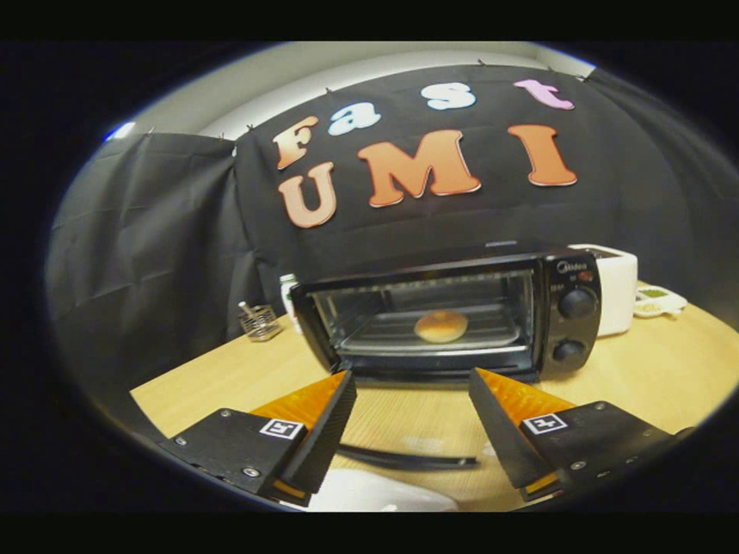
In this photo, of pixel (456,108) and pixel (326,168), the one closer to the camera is pixel (456,108).
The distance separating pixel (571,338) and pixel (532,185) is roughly 26 inches.
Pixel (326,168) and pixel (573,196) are 35 inches apart.
